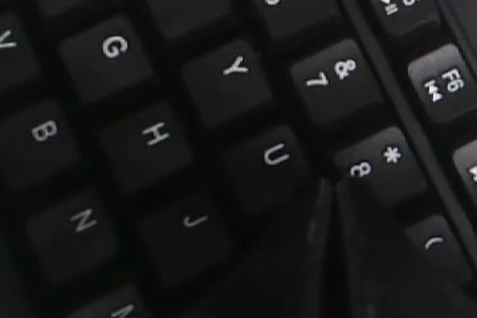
In the gripper's frame, the keyboard @ <107, 51> sits relative to its pointing line, up or down, at 0.033m up.
To line the gripper up with the keyboard @ <107, 51>, it needs to move 0.044m to the left.
To be level with the keyboard @ <107, 51>, the gripper must still advance 0.023m.
